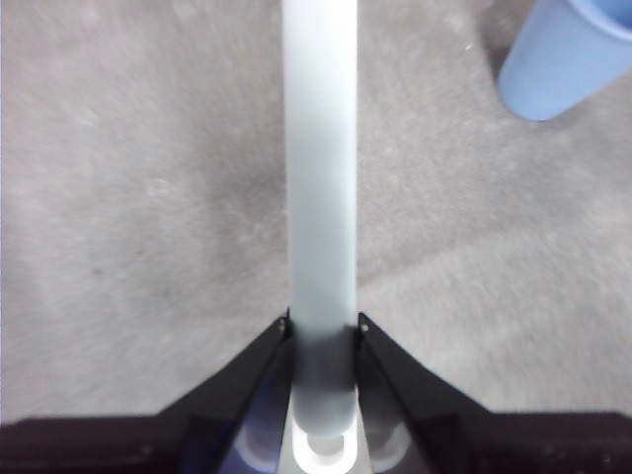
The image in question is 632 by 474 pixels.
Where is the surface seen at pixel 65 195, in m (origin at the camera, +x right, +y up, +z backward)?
(-0.172, 0.028, -0.300)

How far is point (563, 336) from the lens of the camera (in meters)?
0.303

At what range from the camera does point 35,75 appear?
32.1 centimetres

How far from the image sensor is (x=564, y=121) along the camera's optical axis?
34.7cm

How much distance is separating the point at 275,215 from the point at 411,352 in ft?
0.421

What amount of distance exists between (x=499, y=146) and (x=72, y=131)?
306 millimetres

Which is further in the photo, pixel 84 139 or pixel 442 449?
pixel 84 139

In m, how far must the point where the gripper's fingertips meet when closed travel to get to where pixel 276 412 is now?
0.031

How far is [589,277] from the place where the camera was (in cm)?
31.6

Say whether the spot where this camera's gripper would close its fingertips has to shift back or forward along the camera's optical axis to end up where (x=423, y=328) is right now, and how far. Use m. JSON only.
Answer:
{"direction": "forward", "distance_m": 0.164}

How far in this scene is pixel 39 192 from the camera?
299 mm

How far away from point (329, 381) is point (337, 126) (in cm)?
6.5

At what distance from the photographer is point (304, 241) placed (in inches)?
4.43

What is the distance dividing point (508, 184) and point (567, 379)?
0.456 ft

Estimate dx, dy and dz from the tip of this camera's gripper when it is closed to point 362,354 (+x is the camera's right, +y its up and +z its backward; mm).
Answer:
(10, -2, 21)

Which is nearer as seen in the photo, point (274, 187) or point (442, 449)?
point (442, 449)

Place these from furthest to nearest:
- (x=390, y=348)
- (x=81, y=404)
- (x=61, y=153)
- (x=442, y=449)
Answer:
(x=61, y=153) > (x=81, y=404) > (x=390, y=348) > (x=442, y=449)

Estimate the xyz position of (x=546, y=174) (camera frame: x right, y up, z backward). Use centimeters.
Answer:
(16.5, 4.7, -33.4)

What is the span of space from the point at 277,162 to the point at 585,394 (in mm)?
258

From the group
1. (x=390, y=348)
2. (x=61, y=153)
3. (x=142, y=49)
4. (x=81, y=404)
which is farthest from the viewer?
(x=142, y=49)

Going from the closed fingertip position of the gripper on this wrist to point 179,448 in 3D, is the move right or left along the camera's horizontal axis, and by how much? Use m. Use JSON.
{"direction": "left", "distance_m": 0.017}

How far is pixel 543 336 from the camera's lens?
30.2 cm

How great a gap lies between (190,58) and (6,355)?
23.3cm

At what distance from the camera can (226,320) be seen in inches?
11.31

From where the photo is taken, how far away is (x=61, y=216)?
0.296m

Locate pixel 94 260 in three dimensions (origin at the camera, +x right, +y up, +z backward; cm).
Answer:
(-14.8, -1.5, -29.0)
